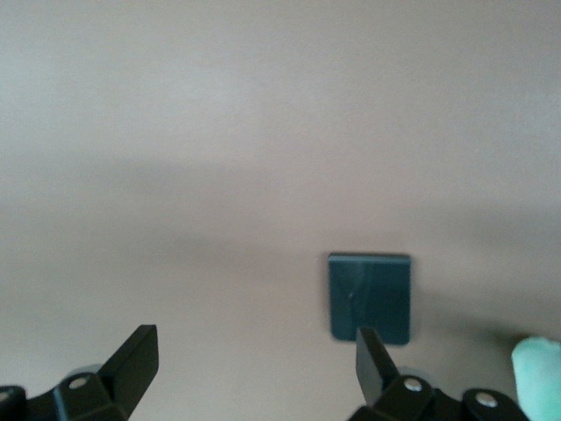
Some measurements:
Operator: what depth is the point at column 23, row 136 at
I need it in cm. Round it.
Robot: 39 centimetres from the camera.
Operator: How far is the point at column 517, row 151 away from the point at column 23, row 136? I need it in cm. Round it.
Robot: Around 50 centimetres.
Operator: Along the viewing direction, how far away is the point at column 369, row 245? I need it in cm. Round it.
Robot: It's 31 centimetres away.
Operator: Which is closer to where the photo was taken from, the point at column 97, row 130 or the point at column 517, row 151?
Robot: The point at column 517, row 151, it seems.
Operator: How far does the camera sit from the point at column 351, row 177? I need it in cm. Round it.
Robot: 30 centimetres.
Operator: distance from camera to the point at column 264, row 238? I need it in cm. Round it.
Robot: Around 33 centimetres.
